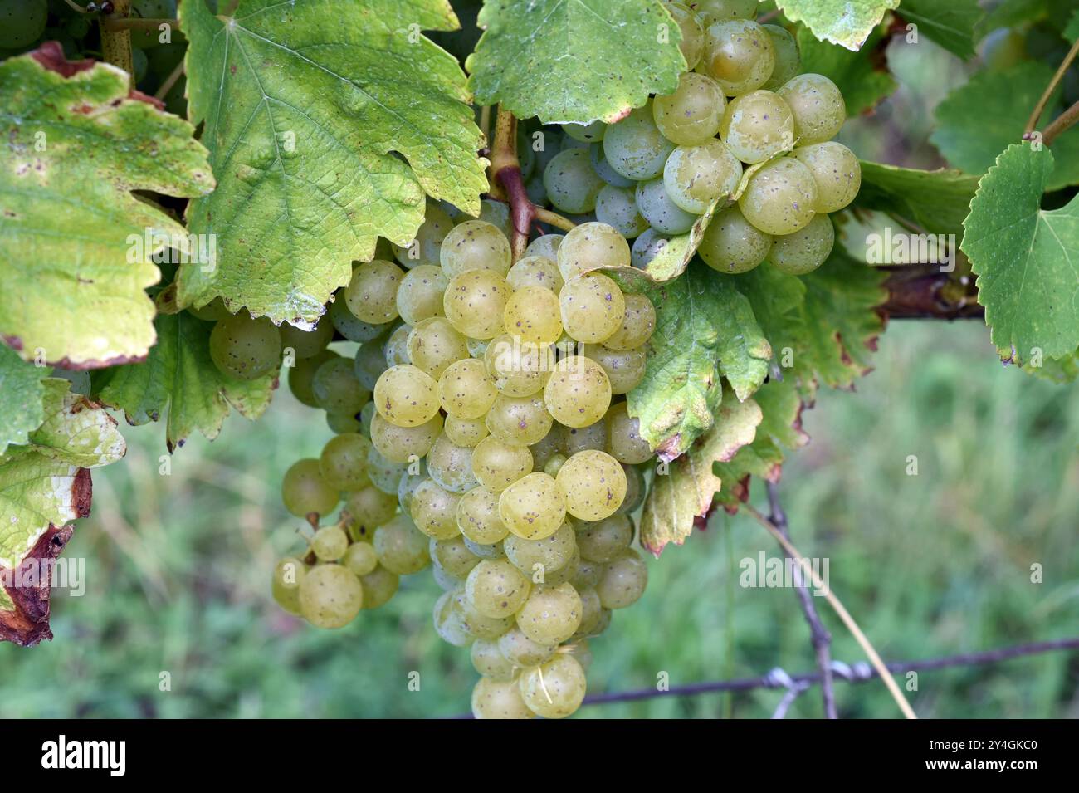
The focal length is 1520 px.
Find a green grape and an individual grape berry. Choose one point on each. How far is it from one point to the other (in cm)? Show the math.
Green grape: at (637, 146), depth ~ 31.7 cm
Individual grape berry: at (780, 197), depth ~ 31.0 cm
Difference across the image ~ 3.1 cm
Depth difference = 31.7 - 31.0 = 0.7 cm
Straight-line distance = sqrt(difference across the image**2 + depth difference**2) = sqrt(3.1**2 + 0.7**2) = 3.2 cm
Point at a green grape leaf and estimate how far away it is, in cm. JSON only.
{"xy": [183, 383], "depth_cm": 34.7}
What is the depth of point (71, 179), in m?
0.285
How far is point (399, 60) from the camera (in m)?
0.303
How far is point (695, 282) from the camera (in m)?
0.335
